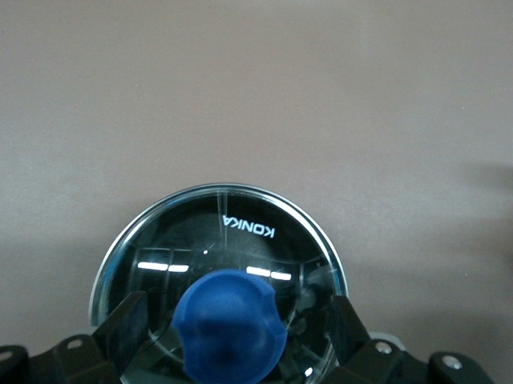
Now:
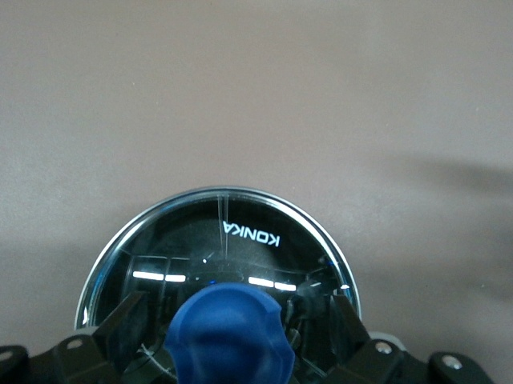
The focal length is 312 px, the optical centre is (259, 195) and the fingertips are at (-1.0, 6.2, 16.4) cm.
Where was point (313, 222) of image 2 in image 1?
[305, 216]
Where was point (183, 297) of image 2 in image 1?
[186, 284]
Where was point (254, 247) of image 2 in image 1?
[251, 239]
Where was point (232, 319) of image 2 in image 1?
[232, 302]
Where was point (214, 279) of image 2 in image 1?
[215, 268]
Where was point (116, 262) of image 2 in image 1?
[125, 254]
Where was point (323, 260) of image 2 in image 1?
[315, 251]
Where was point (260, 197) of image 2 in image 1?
[257, 192]
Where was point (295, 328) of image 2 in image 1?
[289, 312]
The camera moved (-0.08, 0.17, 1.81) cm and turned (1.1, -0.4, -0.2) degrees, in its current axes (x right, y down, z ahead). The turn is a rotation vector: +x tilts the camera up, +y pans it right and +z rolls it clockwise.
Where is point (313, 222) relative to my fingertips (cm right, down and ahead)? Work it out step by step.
Same point in image 1: (305, 216)
Lens distortion: small
With the camera's turn undone = (305, 216) rotated by (-1.1, 0.4, 0.2) degrees = (307, 222)
Disparity in x = 307 - 313 = -6 px, too small to triangulate
Depth by eye: about 20.2 cm
Right of the camera = (x - centre x) * depth / focal length = (313 - 259) * 20.2 / 312 = 3.5 cm
Down from the camera = (y - centre y) * depth / focal length = (222 - 195) * 20.2 / 312 = 1.7 cm
From the fingertips = (right, down, depth) - fingertips = (3.5, 1.7, 20.2) - (-1.0, 6.2, 16.4) = (4.5, -4.5, 3.8) cm
If I closed now, would that point be between the fingertips? no
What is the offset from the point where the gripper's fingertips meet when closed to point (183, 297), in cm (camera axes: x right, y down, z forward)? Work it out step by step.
Same point in image 1: (186, 284)
Lens distortion: small
With the camera's turn undone = (186, 284) rotated by (-1.1, 0.4, 0.2) degrees = (188, 290)
Disparity in y = 290 - 297 = -7 px, too small to triangulate
Depth by eye: about 20.3 cm
Right of the camera = (x - centre x) * depth / focal length = (183 - 259) * 20.3 / 312 = -4.9 cm
Down from the camera = (y - centre y) * depth / focal length = (297 - 195) * 20.3 / 312 = 6.6 cm
From the fingertips = (right, down, depth) - fingertips = (-4.9, 6.6, 20.3) - (-1.0, 6.2, 16.4) = (-3.9, 0.4, 3.9) cm
If I closed now, would that point be between the fingertips? no
